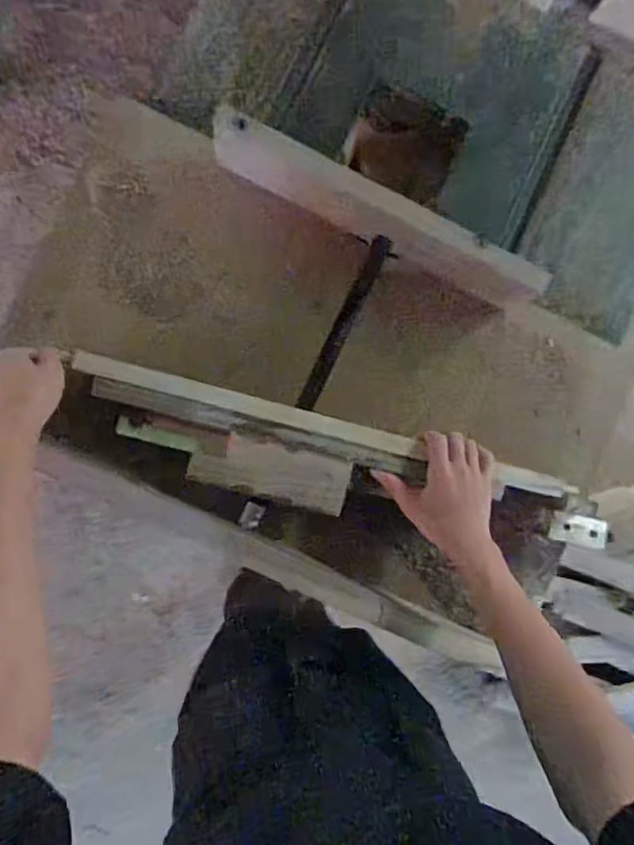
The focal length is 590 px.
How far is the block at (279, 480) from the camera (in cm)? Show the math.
Endpoints: (191, 454), (347, 494)
True span ≈ 18.6 cm
Span in the image = √((347 − 191)² + (494 − 454)²) = 161 px
Distance from the camera = focal length × true span / span in the image = 590 × 18.6 / 161 = 68.2 cm
